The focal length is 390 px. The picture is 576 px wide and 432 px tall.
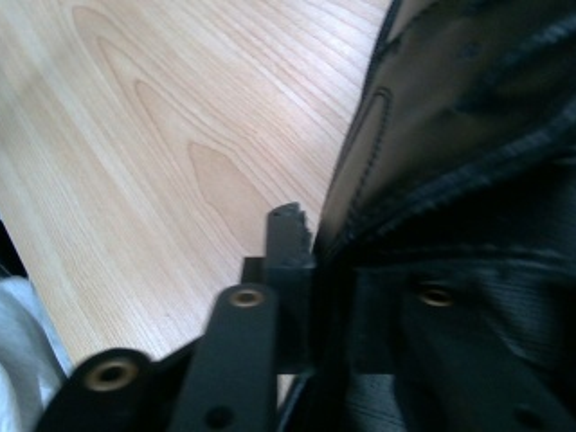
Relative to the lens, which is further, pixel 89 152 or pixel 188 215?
pixel 89 152

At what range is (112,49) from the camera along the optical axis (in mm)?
236

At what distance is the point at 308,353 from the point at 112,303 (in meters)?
0.152

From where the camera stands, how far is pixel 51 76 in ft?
0.832

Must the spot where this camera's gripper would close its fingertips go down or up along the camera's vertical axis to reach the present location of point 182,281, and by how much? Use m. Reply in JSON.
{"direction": "down", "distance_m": 0.023}

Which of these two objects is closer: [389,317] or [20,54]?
[389,317]

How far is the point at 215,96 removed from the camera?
0.200m

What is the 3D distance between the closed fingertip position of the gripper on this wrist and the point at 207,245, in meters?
0.088

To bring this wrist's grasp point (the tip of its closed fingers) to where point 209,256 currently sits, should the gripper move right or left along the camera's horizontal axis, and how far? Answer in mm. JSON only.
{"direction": "left", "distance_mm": 46}

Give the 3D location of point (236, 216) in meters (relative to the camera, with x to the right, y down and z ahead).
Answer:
(-0.024, 0.000, 0.183)

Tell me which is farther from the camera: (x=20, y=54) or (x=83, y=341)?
(x=20, y=54)

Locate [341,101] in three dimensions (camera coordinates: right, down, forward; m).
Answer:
(0.024, -0.051, 0.174)

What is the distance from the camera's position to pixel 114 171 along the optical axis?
0.218m

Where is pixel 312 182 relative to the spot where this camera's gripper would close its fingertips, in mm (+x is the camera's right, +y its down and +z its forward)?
(2, -23, 60)

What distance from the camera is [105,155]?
0.223 metres

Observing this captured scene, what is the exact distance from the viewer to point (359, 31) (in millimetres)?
177

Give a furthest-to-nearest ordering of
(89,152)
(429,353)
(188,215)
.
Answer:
(89,152), (188,215), (429,353)

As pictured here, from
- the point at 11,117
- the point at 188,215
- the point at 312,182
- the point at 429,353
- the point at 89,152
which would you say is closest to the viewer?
the point at 429,353

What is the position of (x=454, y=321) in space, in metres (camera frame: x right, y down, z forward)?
(0.029, 0.018, 0.068)

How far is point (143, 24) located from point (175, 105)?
0.063 meters

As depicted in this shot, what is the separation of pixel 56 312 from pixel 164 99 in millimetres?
133

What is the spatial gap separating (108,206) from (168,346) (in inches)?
3.34

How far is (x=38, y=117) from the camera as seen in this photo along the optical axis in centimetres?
25.1

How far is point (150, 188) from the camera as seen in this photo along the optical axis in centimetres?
20.6

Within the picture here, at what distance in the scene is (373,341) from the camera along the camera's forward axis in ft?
0.268

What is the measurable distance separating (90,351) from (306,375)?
0.161m

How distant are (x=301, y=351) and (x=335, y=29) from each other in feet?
0.499
